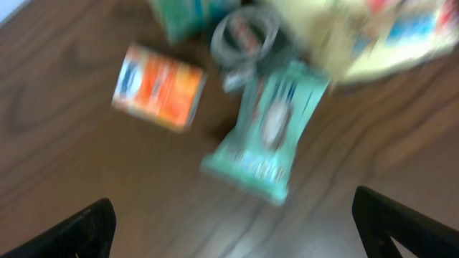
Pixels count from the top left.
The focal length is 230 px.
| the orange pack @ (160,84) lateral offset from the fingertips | 6 cm left |
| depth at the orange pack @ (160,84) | 20 cm |
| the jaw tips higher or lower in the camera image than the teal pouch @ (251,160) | Lower |
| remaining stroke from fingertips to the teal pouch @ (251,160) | 9 cm |
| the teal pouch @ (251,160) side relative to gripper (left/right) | Right |
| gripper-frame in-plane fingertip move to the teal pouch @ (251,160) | 2 cm right, then 3 cm down |
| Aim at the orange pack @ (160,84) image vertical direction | Up |
